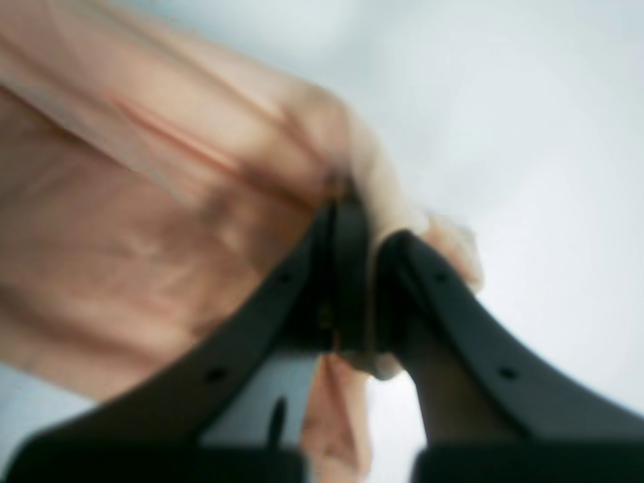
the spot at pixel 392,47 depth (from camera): 9.7 inches
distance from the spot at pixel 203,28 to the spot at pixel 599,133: 11.3 inches
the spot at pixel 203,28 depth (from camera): 9.2 inches
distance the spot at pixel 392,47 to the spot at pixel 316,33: 2.0 inches
